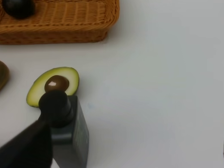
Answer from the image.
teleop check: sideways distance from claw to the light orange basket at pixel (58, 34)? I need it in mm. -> left: 145
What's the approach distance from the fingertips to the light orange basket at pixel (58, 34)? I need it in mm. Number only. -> 399
